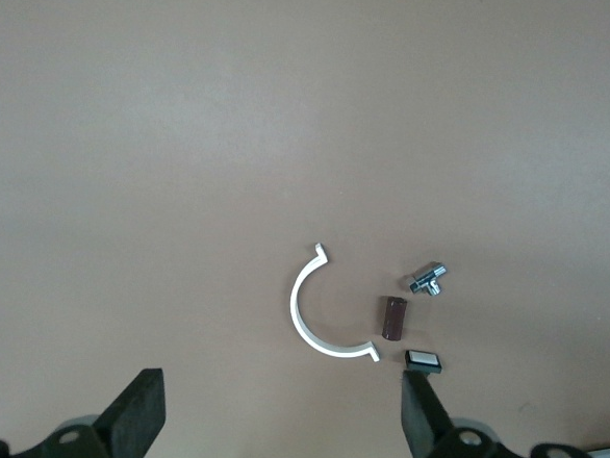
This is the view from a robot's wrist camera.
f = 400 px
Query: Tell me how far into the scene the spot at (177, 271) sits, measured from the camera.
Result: approx. 0.643 m
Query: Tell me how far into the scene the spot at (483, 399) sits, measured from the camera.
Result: approx. 0.624 m
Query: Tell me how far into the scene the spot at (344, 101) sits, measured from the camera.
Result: approx. 0.583 m
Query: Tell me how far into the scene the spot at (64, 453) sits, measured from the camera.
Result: approx. 0.097 m
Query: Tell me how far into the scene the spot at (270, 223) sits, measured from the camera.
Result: approx. 0.618 m
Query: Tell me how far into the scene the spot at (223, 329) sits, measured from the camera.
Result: approx. 0.649 m
